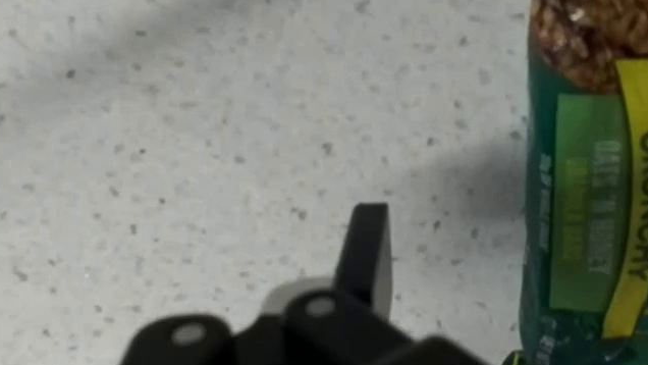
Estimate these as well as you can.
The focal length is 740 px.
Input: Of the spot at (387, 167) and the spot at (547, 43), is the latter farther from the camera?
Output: No.
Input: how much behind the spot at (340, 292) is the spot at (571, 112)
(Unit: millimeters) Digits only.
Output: 22
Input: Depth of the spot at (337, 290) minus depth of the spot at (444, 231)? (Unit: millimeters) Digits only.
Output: -67
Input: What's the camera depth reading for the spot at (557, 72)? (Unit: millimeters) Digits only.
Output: 138
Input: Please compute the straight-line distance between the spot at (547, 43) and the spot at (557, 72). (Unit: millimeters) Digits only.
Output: 6
